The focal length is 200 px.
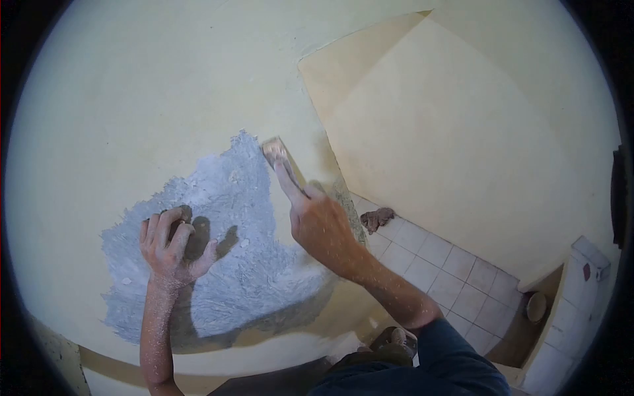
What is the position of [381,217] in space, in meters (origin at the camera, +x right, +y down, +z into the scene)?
(0.766, 0.249, 2.351)

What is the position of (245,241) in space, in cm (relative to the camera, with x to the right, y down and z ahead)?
(-13.1, 8.0, 34.5)

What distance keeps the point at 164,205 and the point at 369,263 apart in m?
0.293

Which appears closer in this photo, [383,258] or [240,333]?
[240,333]

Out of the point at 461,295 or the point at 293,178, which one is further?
the point at 461,295

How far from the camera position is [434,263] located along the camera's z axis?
183.3 cm

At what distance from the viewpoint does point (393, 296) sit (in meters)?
0.267

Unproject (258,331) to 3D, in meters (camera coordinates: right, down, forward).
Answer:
(-0.183, 0.417, 0.510)

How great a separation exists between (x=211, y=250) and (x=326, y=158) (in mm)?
272

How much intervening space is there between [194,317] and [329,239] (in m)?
0.355

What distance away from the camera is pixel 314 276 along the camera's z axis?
1.887ft

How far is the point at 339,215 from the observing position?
272mm

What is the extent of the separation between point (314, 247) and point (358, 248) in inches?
2.31

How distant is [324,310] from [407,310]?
0.626 metres

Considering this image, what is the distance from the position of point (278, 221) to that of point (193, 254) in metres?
0.172

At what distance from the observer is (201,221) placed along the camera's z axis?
26.9cm

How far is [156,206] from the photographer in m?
0.208

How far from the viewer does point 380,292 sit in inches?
10.43

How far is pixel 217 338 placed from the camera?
40.0 centimetres

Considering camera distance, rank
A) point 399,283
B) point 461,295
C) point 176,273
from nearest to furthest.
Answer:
1. point 176,273
2. point 399,283
3. point 461,295

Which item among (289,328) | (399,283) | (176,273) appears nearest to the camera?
(176,273)

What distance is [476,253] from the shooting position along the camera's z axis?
1685mm

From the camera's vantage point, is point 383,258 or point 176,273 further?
point 383,258
